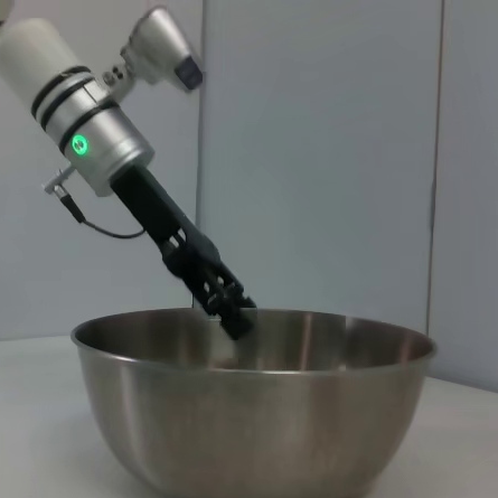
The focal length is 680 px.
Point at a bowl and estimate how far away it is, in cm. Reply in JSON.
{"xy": [280, 420], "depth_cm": 35.7}
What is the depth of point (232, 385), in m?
0.354
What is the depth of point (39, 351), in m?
0.835
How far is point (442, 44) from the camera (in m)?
0.711
